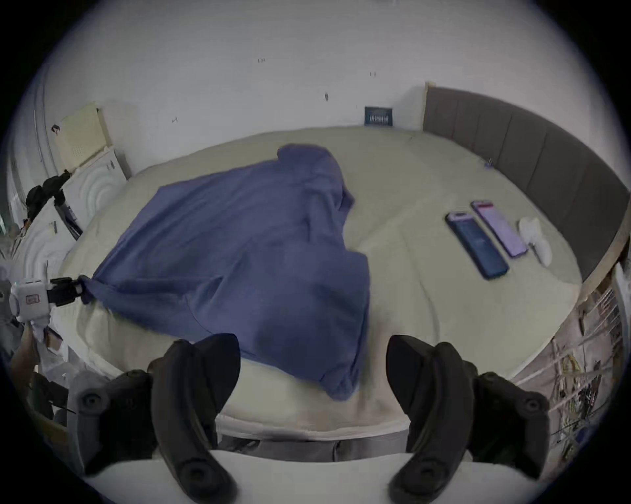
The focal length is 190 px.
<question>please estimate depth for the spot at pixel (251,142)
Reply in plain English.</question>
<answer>The distance between the lens and the spot at pixel (251,142) is 762 millimetres.</answer>
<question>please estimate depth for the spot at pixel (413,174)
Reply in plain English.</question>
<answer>The distance between the lens and the spot at pixel (413,174) is 404 millimetres.</answer>
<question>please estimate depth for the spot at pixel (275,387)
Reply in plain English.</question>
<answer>The distance between the lens and the spot at pixel (275,387) is 148 millimetres.</answer>
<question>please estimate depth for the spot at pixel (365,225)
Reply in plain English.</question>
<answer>The distance between the lens and the spot at pixel (365,225) is 290 millimetres.</answer>
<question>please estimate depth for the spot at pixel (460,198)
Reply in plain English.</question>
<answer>The distance between the lens and the spot at pixel (460,198) is 331 millimetres.</answer>
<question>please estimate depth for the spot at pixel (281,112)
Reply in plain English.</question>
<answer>The distance between the lens and the spot at pixel (281,112) is 863 millimetres.</answer>
